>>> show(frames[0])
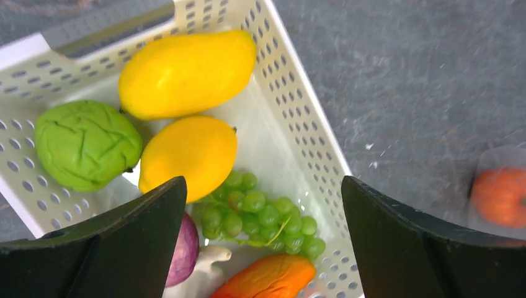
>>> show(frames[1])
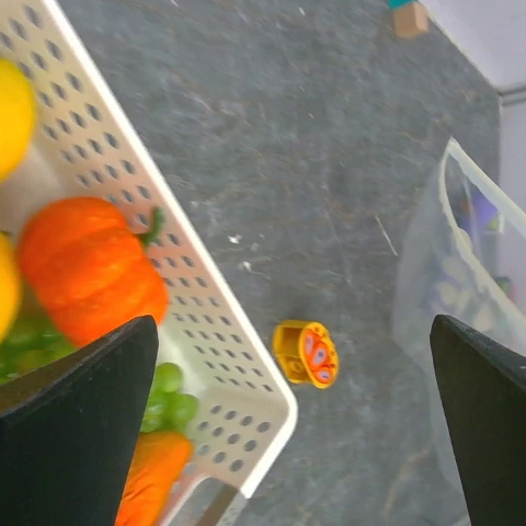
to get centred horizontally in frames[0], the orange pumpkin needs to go left.
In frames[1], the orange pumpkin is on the left.
